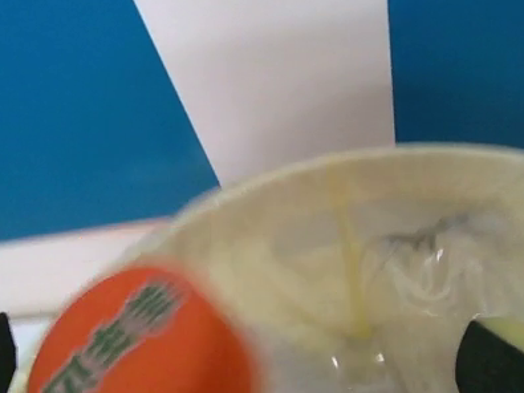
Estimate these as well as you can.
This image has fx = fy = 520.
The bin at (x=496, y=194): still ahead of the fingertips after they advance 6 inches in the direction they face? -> no
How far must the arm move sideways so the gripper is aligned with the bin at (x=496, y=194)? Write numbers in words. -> right by four inches
